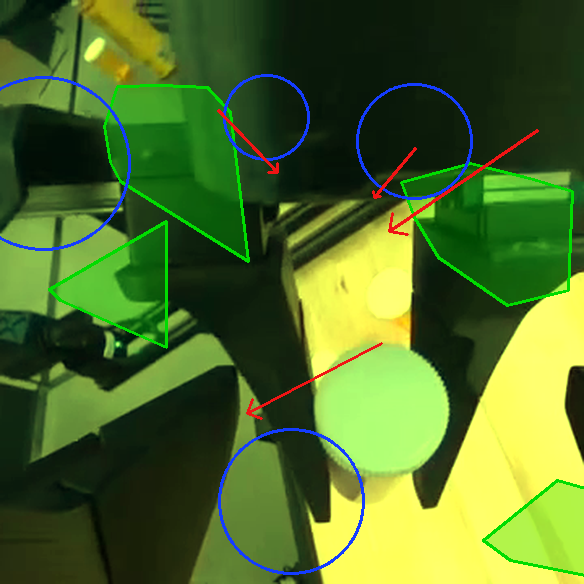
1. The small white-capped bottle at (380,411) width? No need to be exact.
around 3 centimeters
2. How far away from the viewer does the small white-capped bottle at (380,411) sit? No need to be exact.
around 11 centimeters
